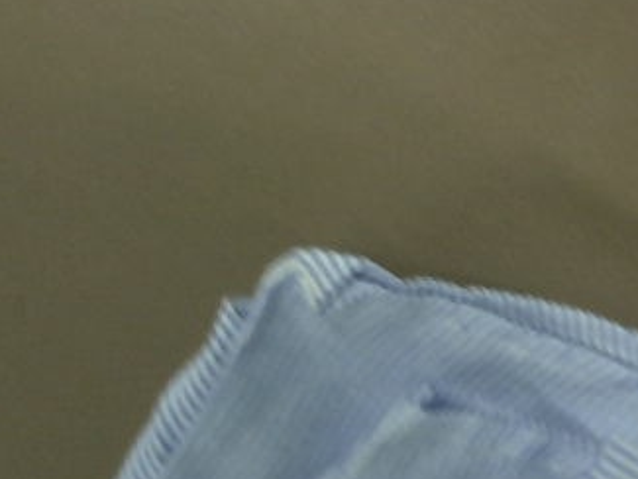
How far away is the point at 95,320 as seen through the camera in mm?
232

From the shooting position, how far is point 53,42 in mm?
233

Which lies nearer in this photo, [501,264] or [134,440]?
[501,264]

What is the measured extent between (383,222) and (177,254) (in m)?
0.052

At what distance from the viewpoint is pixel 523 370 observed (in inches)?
8.04

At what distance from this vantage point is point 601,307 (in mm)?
201

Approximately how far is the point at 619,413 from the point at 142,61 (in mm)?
140

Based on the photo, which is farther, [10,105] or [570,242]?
[10,105]

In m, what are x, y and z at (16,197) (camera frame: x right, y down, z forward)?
(-0.077, -0.011, 0.236)

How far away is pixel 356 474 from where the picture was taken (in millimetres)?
214

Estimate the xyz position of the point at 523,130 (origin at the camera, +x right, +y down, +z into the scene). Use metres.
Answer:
(0.047, -0.025, 0.205)

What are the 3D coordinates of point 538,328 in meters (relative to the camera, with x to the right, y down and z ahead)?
(0.049, 0.020, 0.204)

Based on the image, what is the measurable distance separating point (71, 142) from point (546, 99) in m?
0.118

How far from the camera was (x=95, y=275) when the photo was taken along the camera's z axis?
9.11 inches

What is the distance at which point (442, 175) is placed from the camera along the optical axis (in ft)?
0.687

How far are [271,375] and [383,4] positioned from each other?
9.2 centimetres

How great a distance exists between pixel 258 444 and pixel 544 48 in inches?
4.50

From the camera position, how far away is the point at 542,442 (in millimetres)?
204

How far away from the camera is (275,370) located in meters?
0.219

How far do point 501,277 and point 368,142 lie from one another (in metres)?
0.044
